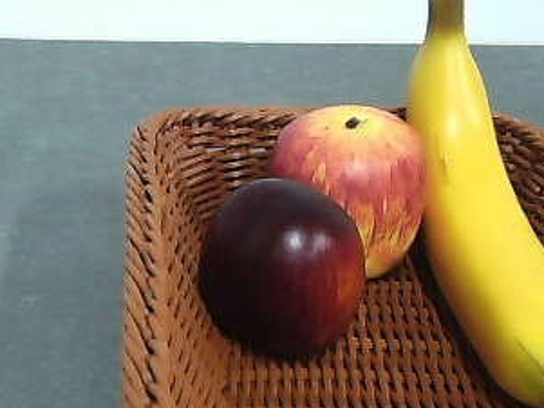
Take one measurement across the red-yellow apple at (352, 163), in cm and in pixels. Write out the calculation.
True size ≈ 7.0 cm
Endpoints: (305, 114), (416, 230)
Size in the image = √((416 − 305)² + (230 − 114)²) = 161 px
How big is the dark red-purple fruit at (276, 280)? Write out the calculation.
True size ≈ 6.4 cm
Endpoints: (246, 341), (321, 191)
Size in the image = √((321 − 246)² + (341 − 191)²) = 168 px
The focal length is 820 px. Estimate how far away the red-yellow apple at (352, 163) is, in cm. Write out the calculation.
Depth = focal length × true size ÷ size in the image = 820 × 7.0 ÷ 161 = 35.7 cm
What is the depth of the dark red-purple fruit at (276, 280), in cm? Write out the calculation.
Depth = focal length × true size ÷ size in the image = 820 × 6.4 ÷ 168 = 31.2 cm
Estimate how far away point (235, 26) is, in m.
0.70
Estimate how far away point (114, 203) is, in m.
0.45
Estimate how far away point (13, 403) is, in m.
0.31
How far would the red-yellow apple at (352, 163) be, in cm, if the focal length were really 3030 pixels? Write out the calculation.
Depth = focal length × true size ÷ size in the image = 3030 × 7.0 ÷ 161 = 131.7 cm
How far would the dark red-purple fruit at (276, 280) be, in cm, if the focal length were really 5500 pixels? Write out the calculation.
Depth = focal length × true size ÷ size in the image = 5500 × 6.4 ÷ 168 = 209.5 cm
